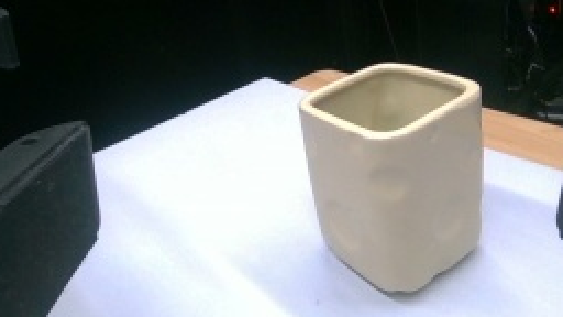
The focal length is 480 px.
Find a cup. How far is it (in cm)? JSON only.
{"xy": [394, 172], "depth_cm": 23.3}
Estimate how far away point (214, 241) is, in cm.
34.8
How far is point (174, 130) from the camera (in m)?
0.539
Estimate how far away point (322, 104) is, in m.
0.289
